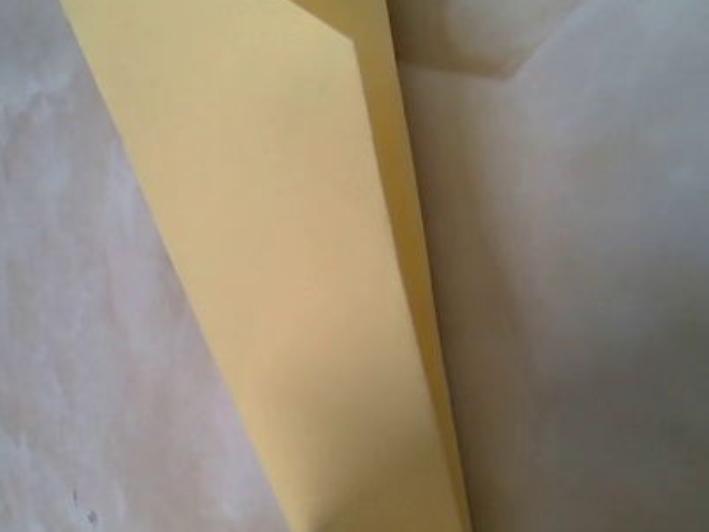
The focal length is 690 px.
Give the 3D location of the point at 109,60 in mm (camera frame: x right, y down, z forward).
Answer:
(-36, -30, 101)

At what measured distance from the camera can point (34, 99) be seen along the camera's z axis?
0.162 meters

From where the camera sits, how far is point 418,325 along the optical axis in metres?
0.077

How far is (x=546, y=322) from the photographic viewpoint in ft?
0.232

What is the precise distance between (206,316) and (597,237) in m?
0.058

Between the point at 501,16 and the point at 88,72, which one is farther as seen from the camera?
the point at 88,72

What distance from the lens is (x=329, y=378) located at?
87 millimetres

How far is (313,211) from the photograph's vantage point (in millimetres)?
82

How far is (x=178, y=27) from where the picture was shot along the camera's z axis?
0.088m

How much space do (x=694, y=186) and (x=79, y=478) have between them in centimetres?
14.6

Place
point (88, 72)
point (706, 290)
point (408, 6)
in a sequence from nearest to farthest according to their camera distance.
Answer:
point (706, 290)
point (408, 6)
point (88, 72)

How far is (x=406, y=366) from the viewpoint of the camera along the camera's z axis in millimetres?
78

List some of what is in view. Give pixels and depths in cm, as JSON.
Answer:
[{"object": "paper", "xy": [286, 257], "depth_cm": 8.7}]

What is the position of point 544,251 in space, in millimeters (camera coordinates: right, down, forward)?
(19, -1, 70)

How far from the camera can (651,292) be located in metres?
0.063

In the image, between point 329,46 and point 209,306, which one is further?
point 209,306

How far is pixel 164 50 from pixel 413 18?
0.033 meters
